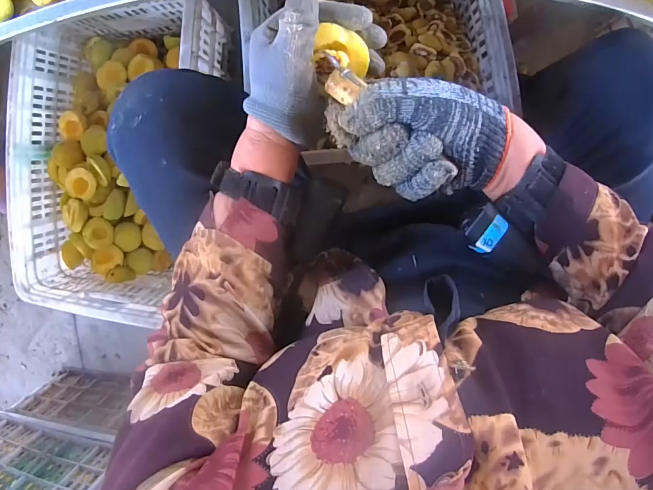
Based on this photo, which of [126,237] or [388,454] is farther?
[126,237]

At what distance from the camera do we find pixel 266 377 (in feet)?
0.871

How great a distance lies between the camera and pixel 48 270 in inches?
25.17

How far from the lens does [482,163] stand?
27.2 cm

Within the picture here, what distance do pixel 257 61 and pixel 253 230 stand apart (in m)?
0.130

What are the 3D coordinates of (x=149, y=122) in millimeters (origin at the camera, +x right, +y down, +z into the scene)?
(-150, -105, 311)

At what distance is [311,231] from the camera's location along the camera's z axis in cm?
33.6

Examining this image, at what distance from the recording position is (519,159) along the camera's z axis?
26.4 centimetres

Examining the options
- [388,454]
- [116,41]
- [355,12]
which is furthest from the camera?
[116,41]

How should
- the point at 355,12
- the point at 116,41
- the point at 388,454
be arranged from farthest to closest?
the point at 116,41 → the point at 355,12 → the point at 388,454

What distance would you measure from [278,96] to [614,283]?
11.24 inches

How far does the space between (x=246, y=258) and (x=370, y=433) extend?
0.170m

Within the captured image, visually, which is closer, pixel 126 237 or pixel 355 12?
pixel 355 12

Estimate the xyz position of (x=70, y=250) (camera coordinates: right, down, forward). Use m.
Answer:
(-0.504, 0.017, 0.687)

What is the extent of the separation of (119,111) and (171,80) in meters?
0.055

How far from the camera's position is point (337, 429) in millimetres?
187

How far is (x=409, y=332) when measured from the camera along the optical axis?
22.9 centimetres

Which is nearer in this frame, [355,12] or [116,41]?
[355,12]

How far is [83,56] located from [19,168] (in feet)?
0.982

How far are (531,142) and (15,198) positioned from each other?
2.404 feet

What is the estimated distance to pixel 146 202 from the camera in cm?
35.3

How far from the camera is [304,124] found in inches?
11.82

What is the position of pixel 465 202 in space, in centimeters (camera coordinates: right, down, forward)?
(11.3, -3.2, 31.4)
